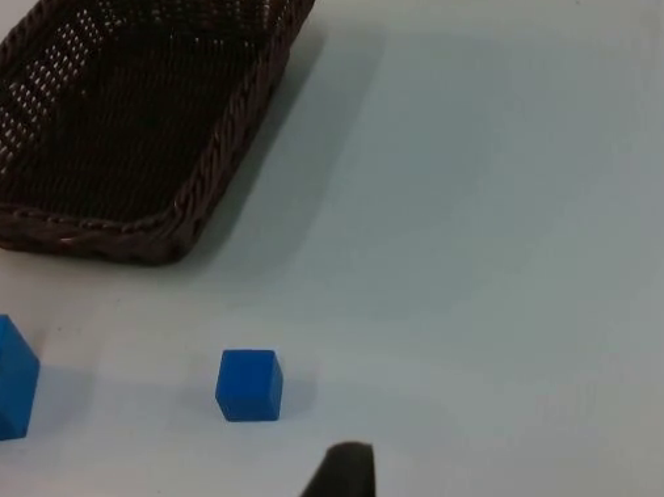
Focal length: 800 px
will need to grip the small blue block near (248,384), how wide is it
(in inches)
1.5 in
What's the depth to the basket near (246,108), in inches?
20.5 in
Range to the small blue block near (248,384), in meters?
0.431 m
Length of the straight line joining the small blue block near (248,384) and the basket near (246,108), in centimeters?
19.2 cm
